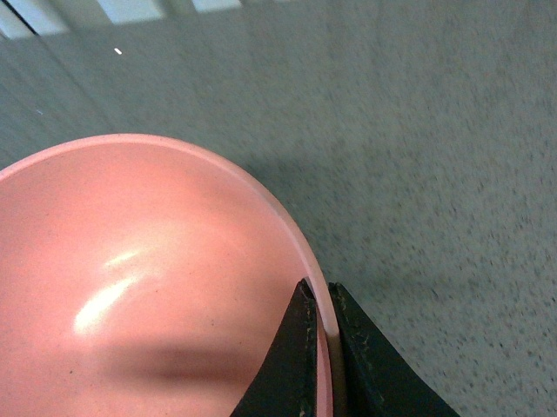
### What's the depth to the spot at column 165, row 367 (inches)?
Around 5.2 in.

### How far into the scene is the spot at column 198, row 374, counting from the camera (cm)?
Roughly 13.0 cm.

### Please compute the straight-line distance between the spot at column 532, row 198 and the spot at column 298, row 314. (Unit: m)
Roughly 0.228 m in a straight line.

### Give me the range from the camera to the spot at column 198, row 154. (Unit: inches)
3.9 in.

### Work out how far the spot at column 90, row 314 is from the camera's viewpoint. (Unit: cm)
Roughly 14.1 cm.

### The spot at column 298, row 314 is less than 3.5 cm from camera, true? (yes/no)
no

